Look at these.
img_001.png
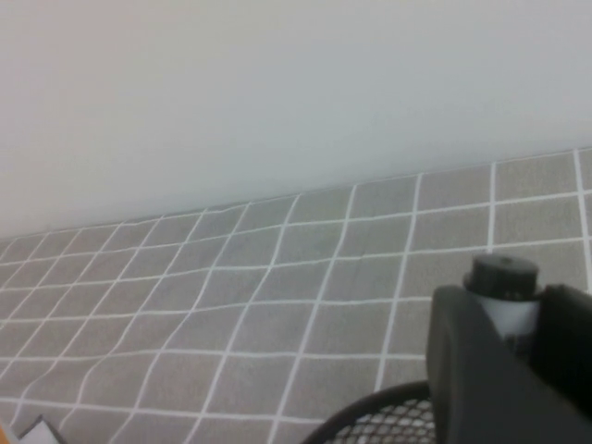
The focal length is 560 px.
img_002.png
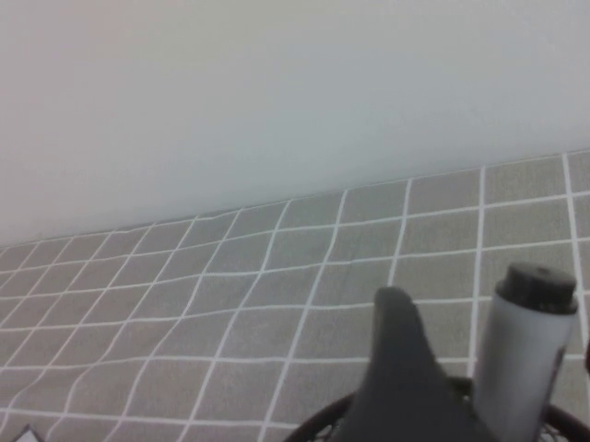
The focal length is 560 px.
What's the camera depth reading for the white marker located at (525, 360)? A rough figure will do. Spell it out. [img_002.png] four inches
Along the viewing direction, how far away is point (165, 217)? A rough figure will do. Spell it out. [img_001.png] twenty inches
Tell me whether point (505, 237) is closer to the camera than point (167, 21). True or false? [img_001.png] true
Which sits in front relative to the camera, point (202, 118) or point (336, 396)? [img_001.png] point (336, 396)
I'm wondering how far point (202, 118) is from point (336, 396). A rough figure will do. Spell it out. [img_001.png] ten inches
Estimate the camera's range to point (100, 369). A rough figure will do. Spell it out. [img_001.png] fourteen inches
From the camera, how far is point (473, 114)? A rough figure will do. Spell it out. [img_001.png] fifteen inches
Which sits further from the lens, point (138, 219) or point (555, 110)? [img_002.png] point (138, 219)
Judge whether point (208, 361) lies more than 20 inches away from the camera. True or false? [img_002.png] false
